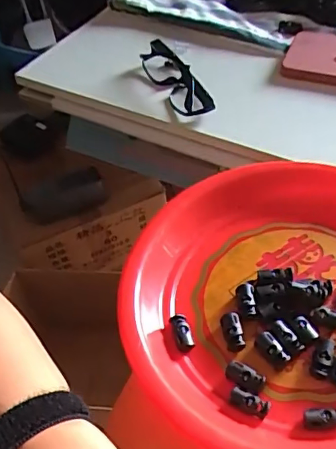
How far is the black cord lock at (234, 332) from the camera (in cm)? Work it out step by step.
Edge pixels: (228, 312), (237, 351)
True size ≈ 2.9 cm
Apparent size = √((237 - 228)² + (351 - 312)²) = 40 px
Focal length ≈ 500 px
Depth = focal length × true size / apparent size = 500 × 2.9 / 40 = 36.2 cm
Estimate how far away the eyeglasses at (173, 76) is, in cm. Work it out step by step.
Edge pixels: (151, 40), (208, 113)
True size ≈ 9.7 cm
Apparent size = √((208 - 151)² + (113 - 40)²) = 93 px
Depth = focal length × true size / apparent size = 500 × 9.7 / 93 = 52.2 cm
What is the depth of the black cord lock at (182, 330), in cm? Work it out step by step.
Edge pixels: (176, 314), (187, 351)
True size ≈ 2.8 cm
Apparent size = √((187 - 176)² + (351 - 314)²) = 39 px
Depth = focal length × true size / apparent size = 500 × 2.8 / 39 = 35.9 cm
